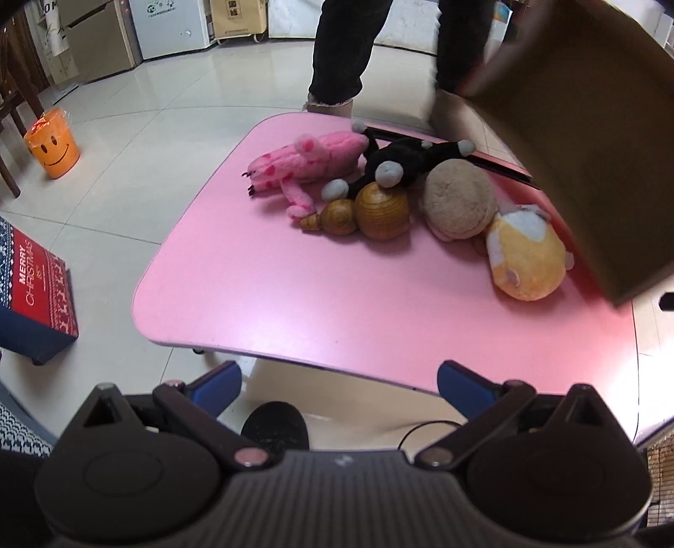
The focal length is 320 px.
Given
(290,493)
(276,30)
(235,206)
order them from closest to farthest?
(290,493), (235,206), (276,30)

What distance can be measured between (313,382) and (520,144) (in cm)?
47.3

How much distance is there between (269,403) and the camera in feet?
1.564

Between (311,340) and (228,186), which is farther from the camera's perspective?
(228,186)

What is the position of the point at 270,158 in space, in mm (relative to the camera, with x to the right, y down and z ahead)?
(-78, -137, 299)

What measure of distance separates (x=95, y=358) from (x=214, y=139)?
70.7 cm

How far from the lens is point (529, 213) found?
265 mm

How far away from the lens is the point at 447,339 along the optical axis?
271 millimetres

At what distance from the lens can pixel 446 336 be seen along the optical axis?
0.894 ft

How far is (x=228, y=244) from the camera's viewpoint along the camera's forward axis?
1.031 ft

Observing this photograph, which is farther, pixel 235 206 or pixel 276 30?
pixel 276 30

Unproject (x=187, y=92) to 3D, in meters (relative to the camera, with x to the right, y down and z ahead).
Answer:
(-0.678, -0.844, 1.017)

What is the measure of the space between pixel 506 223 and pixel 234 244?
27.5 centimetres

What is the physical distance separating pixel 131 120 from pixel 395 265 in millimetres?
1316

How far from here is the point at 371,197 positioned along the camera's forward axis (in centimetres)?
27.8

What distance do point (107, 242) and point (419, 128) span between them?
3.199 feet

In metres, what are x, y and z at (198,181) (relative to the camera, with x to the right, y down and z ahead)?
(-0.393, -0.291, 0.736)

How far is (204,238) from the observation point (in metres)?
0.317

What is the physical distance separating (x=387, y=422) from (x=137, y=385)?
472 mm

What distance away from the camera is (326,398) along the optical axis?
19.67 inches

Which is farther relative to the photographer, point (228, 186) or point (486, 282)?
point (228, 186)

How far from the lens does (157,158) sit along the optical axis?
0.793 m

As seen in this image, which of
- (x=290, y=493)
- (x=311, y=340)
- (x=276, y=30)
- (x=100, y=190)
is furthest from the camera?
(x=276, y=30)
